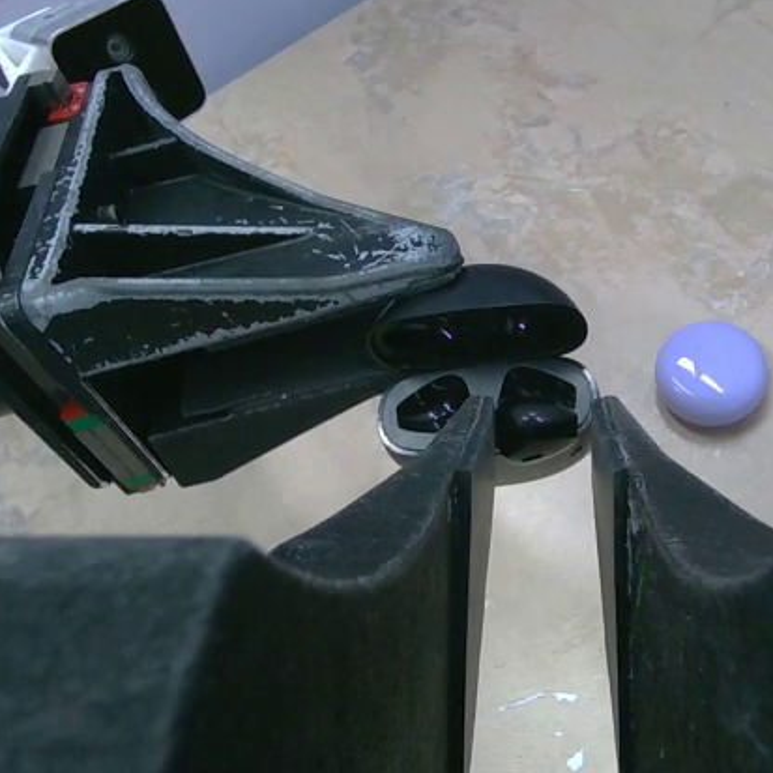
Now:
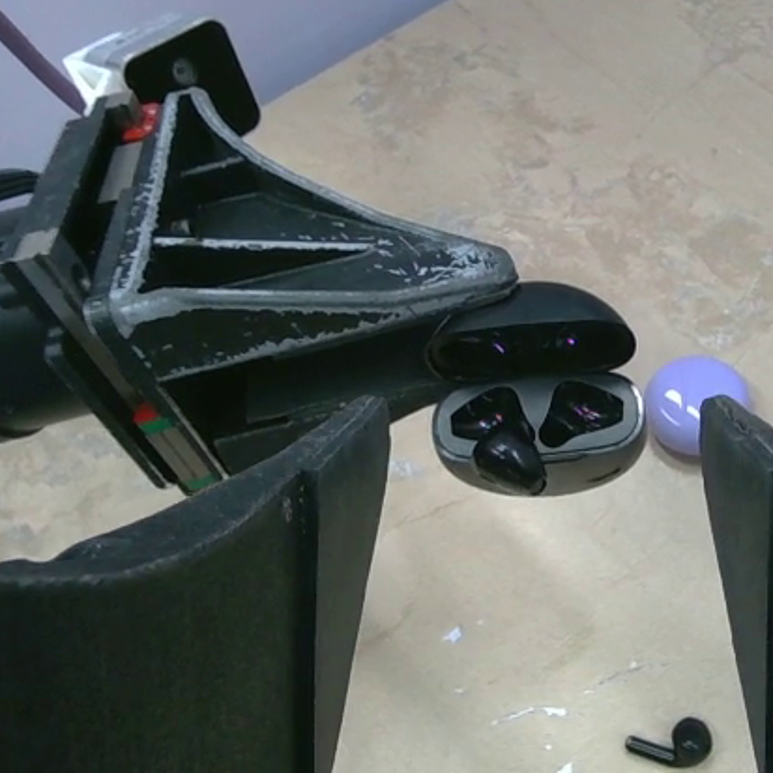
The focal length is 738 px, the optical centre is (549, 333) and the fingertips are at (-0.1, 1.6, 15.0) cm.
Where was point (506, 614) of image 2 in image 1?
[512, 595]
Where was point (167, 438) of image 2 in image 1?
[98, 436]
